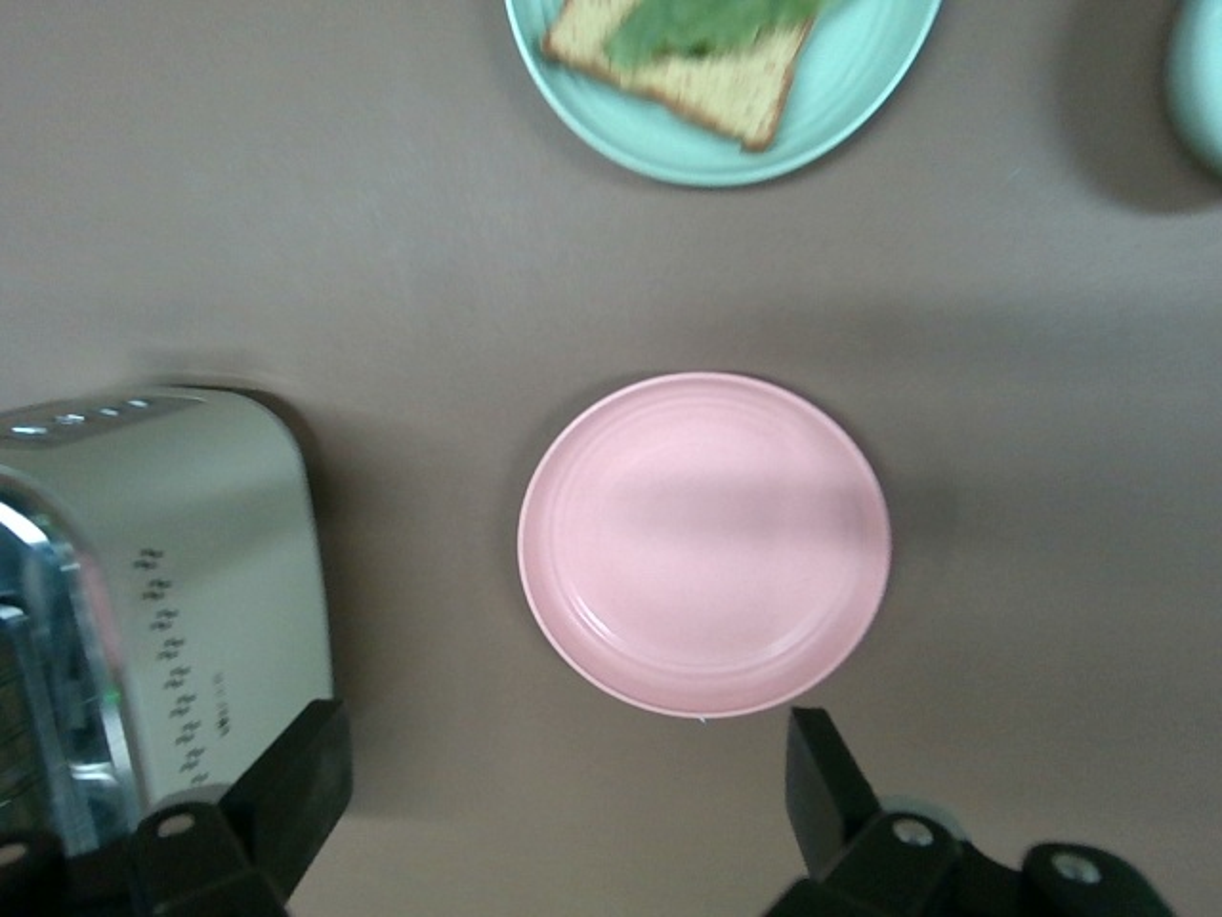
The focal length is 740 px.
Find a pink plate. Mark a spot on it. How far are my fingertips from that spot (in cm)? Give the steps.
Where the fingertips would meet: pixel (570, 746), depth ≈ 16.4 cm
Pink plate: pixel (707, 533), depth ≈ 41.8 cm
Forward = object depth - fingertip depth = 41.8 - 16.4 = 25.4 cm
Right of the fingertips ≈ 6.1 cm
Down from the fingertips ≈ -2.4 cm
Total distance = sqrt(forward^2 + right^2 + down^2) = sqrt(25.4^2 + 6.1^2 + (-2.4)^2) = 26.2 cm
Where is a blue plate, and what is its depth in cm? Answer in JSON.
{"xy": [863, 42], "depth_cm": 34.3}
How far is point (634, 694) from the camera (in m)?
0.430
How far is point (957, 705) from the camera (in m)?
0.432
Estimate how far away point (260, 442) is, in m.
0.384
